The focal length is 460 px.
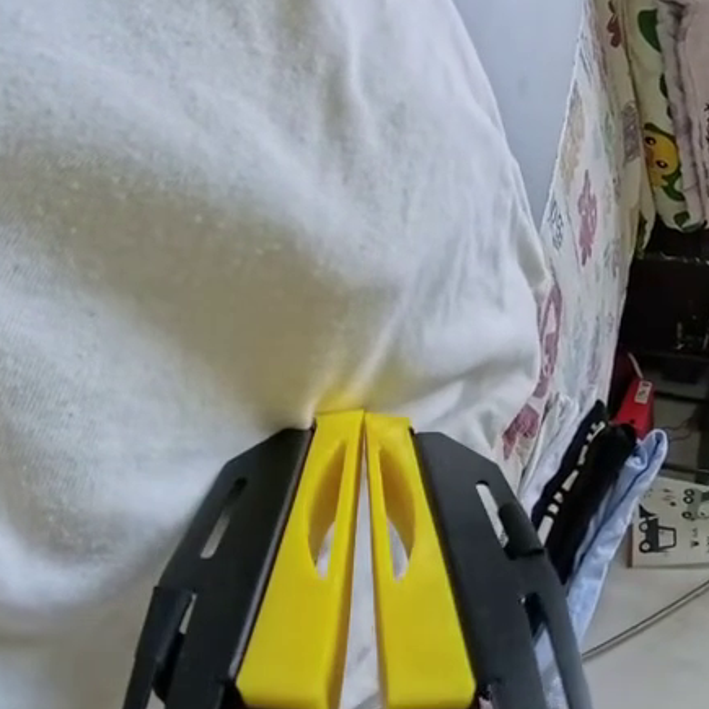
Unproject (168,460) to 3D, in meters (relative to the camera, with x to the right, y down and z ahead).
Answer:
(-0.076, 0.041, 0.175)

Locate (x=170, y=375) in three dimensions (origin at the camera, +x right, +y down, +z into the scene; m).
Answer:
(-0.072, 0.007, 0.172)

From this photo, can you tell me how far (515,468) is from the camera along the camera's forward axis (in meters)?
0.78

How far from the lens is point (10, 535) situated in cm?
12.3

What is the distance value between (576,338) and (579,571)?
1.806 feet

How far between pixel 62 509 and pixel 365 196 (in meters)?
0.18

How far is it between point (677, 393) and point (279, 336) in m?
3.91

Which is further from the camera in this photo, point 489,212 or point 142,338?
point 489,212

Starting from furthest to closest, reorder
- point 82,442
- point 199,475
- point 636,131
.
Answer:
point 636,131 > point 199,475 > point 82,442

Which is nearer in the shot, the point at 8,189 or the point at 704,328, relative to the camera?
the point at 8,189

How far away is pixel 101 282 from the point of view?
14.3 centimetres

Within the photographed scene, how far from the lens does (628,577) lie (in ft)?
9.05

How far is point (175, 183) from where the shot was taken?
148 mm

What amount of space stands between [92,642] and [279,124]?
0.776 ft

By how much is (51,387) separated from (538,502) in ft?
2.88

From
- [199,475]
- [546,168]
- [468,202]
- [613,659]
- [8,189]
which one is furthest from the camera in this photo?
[613,659]

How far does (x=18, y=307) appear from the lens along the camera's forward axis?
12.2 centimetres

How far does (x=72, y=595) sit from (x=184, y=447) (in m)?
0.08

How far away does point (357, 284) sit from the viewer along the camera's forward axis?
0.22 meters

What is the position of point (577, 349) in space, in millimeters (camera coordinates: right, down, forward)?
(567, -26, 1096)

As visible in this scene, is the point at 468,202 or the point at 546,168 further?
the point at 546,168

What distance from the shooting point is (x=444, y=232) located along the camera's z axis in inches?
10.85

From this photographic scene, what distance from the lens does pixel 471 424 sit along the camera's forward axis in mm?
444
